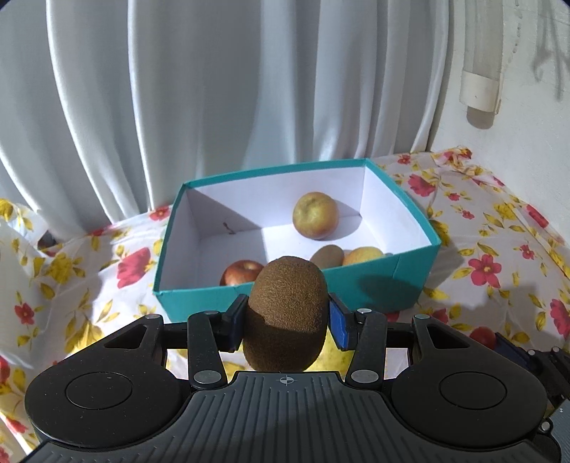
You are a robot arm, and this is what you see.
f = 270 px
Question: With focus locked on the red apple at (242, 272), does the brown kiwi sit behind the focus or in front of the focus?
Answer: in front of the focus

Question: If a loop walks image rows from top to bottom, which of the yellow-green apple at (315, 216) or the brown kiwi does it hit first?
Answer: the yellow-green apple

